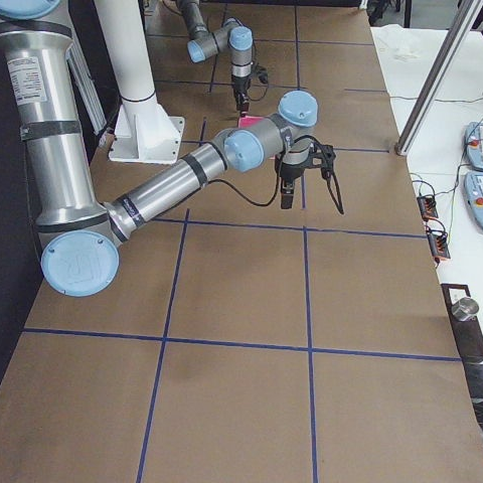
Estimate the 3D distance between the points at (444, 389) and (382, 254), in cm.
41.5
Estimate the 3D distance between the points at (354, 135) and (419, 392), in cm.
98.9
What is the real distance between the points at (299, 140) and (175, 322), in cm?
61.0
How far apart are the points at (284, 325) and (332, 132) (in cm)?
86.7
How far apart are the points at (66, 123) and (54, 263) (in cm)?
21.9
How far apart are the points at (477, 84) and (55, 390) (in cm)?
226.4
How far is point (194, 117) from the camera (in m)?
1.57
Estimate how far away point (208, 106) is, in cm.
162.2
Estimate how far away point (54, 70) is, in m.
0.56
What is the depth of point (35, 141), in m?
0.57
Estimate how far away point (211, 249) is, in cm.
119.0
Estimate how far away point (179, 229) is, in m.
1.23
